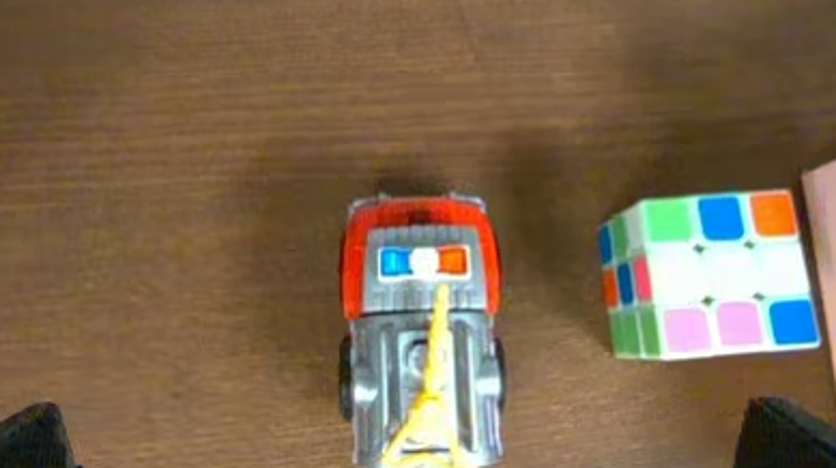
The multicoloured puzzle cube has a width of 3 in.
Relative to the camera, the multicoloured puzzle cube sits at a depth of 10 in.
